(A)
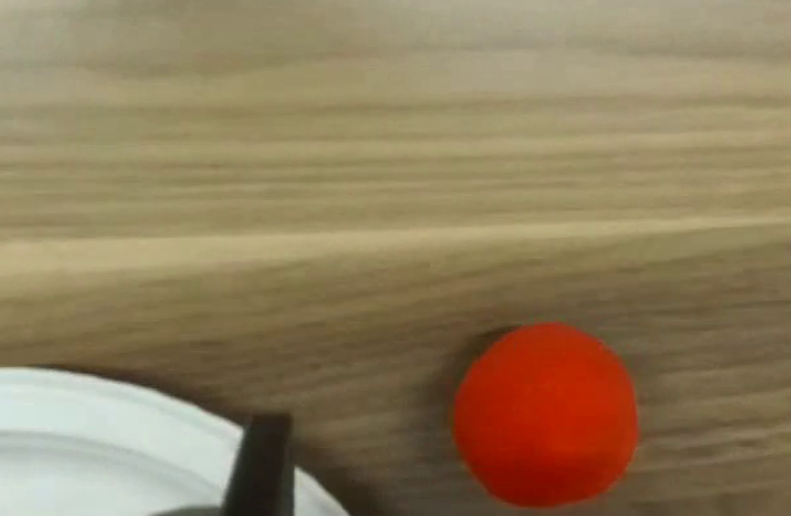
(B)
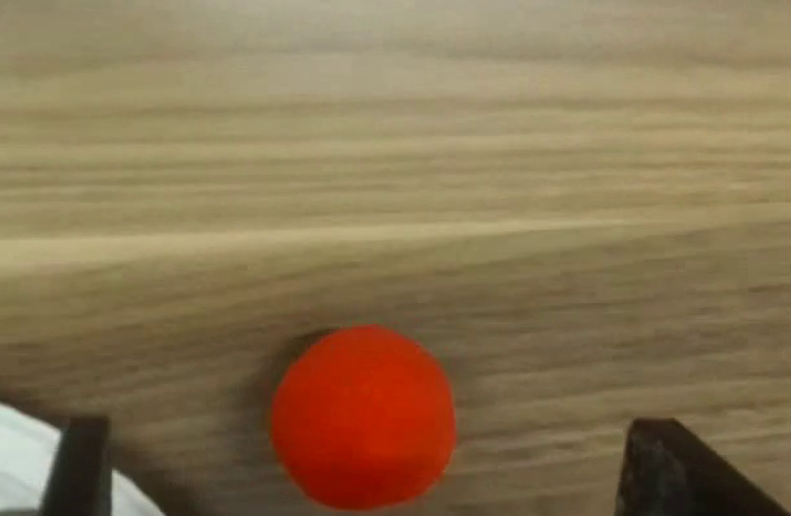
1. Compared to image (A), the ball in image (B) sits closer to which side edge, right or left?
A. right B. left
B
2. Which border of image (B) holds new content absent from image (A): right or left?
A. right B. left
A
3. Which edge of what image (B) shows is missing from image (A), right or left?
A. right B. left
A
